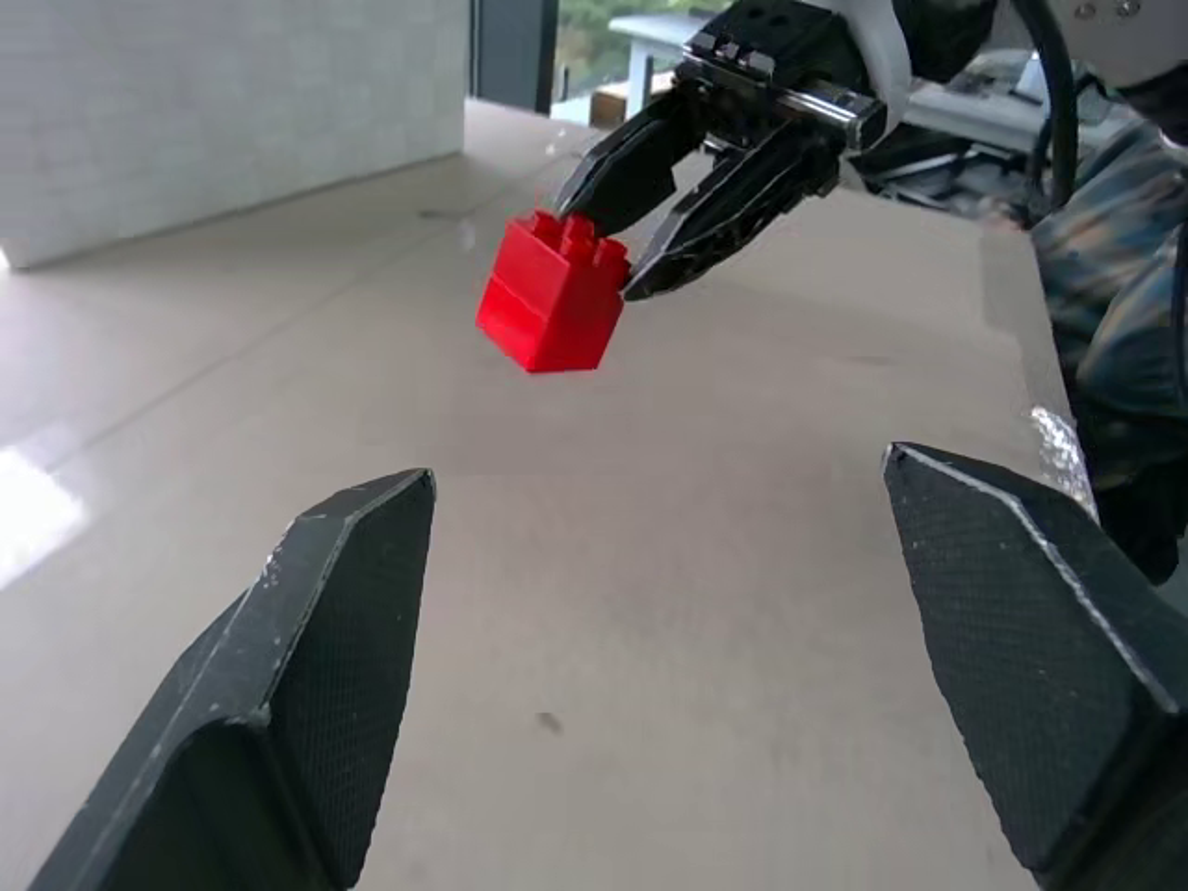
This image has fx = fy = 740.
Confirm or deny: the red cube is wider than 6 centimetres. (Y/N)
N

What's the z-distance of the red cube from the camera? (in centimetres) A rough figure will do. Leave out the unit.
22

